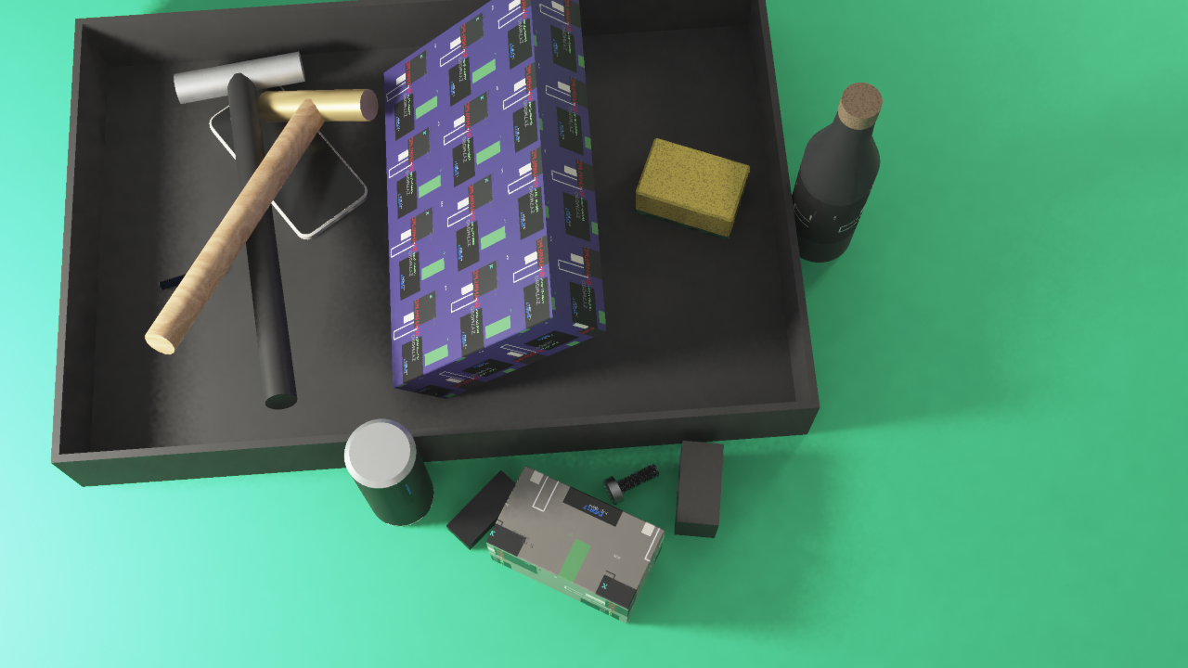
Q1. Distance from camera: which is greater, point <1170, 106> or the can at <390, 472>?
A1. Point <1170, 106>.

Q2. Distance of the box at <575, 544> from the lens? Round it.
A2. 112 cm.

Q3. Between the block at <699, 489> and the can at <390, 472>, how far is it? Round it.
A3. 25 cm.

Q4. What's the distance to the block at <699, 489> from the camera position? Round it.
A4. 116 cm.

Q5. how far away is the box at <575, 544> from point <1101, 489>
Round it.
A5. 44 cm.

